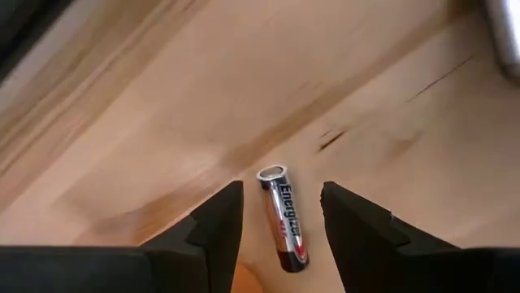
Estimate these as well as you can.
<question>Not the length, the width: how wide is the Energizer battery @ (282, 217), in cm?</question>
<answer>1.3 cm</answer>
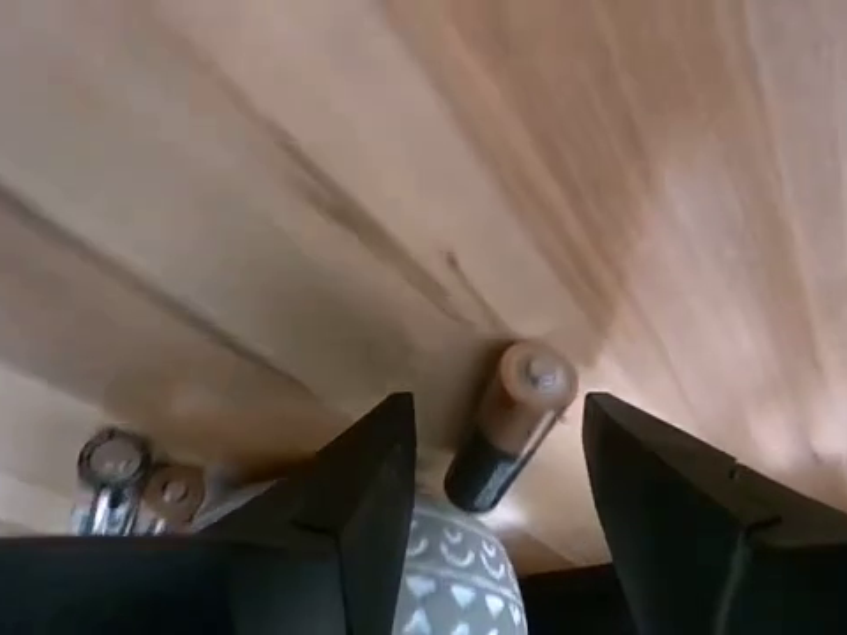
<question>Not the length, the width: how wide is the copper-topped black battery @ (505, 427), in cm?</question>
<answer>1.4 cm</answer>
